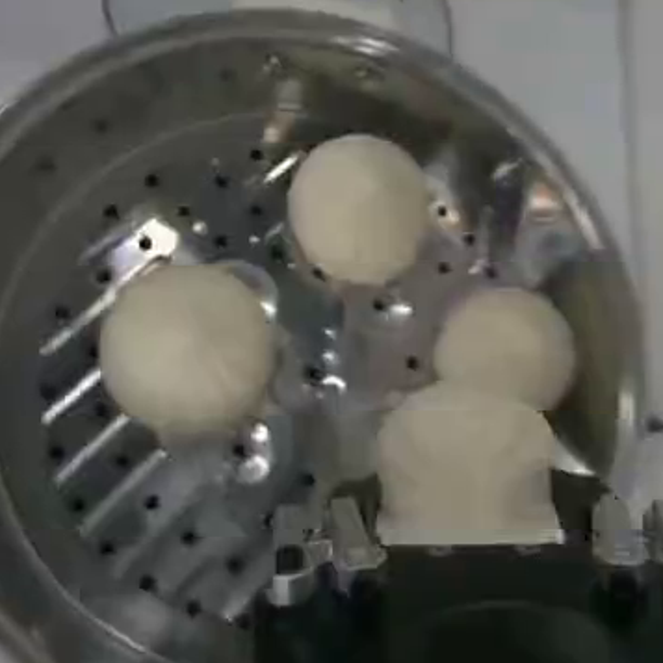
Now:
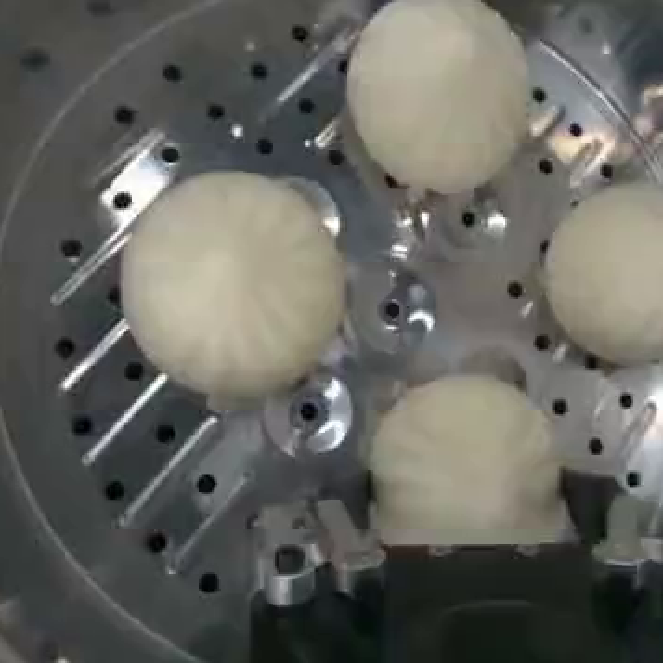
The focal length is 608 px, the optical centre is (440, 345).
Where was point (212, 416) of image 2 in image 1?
[160, 450]
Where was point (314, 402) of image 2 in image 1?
[244, 443]
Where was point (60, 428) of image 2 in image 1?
[38, 452]
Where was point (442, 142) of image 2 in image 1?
[357, 250]
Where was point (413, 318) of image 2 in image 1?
[326, 381]
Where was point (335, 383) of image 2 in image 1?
[261, 428]
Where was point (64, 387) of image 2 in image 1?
[43, 420]
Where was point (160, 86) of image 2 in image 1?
[142, 190]
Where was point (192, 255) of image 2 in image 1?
[157, 328]
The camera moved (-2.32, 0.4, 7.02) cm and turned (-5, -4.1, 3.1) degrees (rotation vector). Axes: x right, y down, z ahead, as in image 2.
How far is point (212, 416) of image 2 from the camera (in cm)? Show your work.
Same point in image 1: (160, 450)
Lens distortion: small
With the camera's turn undone = (160, 450) rotated by (5, 4.1, -3.1) degrees = (218, 407)
Parallax in y = 407 - 416 = -9 px, too small to triangulate
Depth ≈ 22.0 cm
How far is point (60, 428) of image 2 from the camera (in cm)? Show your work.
Same point in image 1: (38, 452)
Lens distortion: small
With the camera's turn undone = (38, 452) rotated by (5, 4.1, -3.1) degrees = (107, 414)
Parallax in x = 107 - 60 = 47 px
Pixels from centre = 107 - 440 = -333 px
Depth = (focal length · move right - pixels from centre · move ahead) / parallax = (608 · (-2.32) - (-333) · 7.02) / 47 = (-1410.56 - (-2337.66)) / 47 = 927.1 / 47 = 19.7 cm
